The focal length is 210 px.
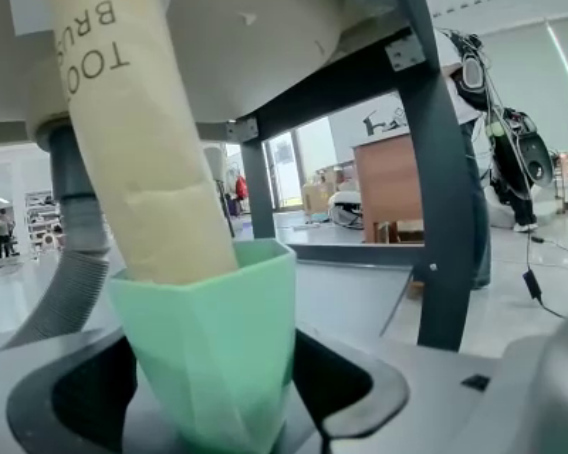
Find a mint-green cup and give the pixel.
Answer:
(216, 342)

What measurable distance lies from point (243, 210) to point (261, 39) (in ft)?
17.91

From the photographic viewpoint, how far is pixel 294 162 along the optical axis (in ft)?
15.57

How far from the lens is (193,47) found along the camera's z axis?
0.358 feet

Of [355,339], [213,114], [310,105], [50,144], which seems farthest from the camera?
[310,105]

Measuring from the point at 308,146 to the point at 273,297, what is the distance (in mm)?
4759

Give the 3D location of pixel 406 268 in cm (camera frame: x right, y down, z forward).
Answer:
(17.3, 5.7, 29.6)

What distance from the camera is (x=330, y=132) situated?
412.3 centimetres

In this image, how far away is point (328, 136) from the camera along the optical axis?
4181mm

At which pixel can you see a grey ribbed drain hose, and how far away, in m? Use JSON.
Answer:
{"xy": [71, 271], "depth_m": 0.084}

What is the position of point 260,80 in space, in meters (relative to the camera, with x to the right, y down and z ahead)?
(-0.016, -0.146, 0.188)

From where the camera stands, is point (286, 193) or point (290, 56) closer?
point (290, 56)

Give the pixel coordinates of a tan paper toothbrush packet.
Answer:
[132, 101]

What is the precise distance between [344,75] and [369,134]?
39.35 inches

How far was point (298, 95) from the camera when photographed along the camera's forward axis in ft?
1.17

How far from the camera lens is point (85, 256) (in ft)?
0.30

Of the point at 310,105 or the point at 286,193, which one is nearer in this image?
the point at 310,105

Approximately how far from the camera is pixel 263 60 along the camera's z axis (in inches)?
6.19

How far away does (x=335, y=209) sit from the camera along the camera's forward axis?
171.1cm
